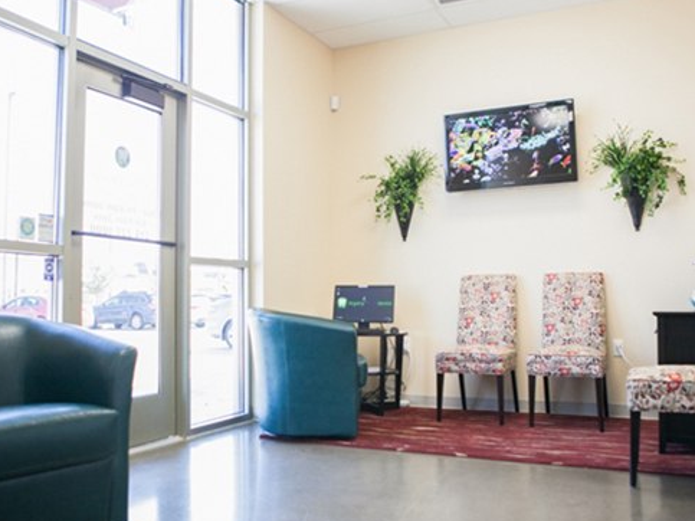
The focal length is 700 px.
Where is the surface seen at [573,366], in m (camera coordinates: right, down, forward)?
(1.45, 0.68, 4.60)

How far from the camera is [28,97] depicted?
346 centimetres

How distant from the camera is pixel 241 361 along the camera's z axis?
5049 mm

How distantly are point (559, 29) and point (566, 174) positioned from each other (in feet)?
3.80

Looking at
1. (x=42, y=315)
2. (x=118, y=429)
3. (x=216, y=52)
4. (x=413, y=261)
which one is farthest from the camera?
(x=413, y=261)

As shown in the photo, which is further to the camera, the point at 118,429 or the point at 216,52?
the point at 216,52

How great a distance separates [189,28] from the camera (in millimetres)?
4491

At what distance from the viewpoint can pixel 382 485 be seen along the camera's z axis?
3.26 metres

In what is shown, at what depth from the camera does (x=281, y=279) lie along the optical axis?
17.4 feet

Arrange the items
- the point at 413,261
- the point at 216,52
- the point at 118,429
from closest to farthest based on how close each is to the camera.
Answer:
the point at 118,429 → the point at 216,52 → the point at 413,261

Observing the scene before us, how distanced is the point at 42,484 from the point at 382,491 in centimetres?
150

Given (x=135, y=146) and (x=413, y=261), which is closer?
(x=135, y=146)

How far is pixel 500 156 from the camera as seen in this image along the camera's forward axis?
5485mm

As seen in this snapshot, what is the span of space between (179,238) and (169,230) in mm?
88

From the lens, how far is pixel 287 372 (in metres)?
4.27

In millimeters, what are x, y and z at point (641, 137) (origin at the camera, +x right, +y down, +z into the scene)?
(2123, -893, 5172)

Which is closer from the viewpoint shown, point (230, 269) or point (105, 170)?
point (105, 170)

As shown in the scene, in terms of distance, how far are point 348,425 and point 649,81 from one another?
10.8 ft

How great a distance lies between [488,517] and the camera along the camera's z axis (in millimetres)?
2797

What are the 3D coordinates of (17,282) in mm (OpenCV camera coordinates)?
(-1610, 109, 3343)

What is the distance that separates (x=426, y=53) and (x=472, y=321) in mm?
2271

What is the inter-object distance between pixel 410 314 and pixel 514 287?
0.89 m

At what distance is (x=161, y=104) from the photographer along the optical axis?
4335mm
